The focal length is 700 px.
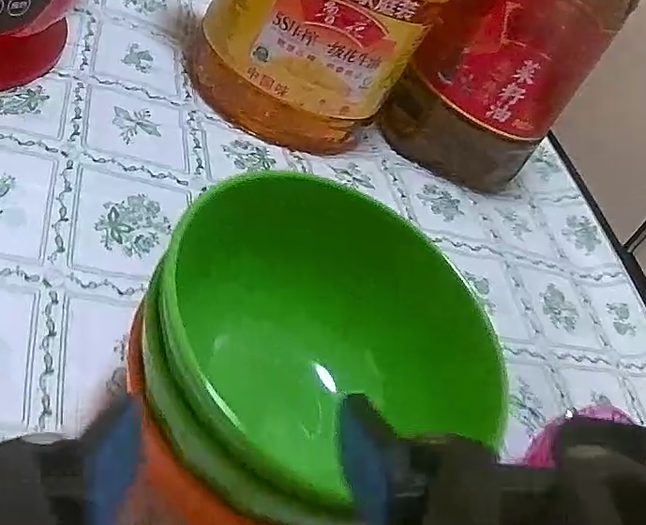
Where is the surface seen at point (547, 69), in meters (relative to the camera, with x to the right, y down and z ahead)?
(0.188, -0.156, 0.541)

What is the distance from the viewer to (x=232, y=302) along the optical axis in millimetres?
312

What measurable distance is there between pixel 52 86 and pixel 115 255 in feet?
0.531

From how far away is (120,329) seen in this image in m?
0.347

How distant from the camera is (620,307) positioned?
0.605m

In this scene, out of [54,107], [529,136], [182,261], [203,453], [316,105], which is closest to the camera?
[203,453]

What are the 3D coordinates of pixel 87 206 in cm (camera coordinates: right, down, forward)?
(-13.8, -3.3, 39.3)

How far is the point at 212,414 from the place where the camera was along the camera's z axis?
0.210 metres

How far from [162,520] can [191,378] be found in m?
0.112

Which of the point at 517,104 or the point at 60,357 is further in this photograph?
the point at 517,104

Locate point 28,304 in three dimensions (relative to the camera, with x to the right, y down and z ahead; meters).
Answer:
(-0.148, 0.022, 0.330)

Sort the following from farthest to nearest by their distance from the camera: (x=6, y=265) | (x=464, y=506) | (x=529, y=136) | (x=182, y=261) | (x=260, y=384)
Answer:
(x=529, y=136) → (x=6, y=265) → (x=260, y=384) → (x=182, y=261) → (x=464, y=506)

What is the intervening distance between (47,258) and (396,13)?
29.8 centimetres

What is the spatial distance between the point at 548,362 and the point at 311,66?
0.923 feet

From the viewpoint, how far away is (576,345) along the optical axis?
531 mm

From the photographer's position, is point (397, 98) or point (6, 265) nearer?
point (6, 265)

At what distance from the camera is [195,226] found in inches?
10.16

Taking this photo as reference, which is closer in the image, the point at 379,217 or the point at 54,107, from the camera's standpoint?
the point at 379,217

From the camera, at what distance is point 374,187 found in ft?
1.799

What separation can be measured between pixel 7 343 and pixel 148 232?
0.120 meters

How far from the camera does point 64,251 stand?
1.192 feet

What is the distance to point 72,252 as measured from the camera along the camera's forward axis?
36.6 cm

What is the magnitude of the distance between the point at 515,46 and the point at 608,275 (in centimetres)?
23.9
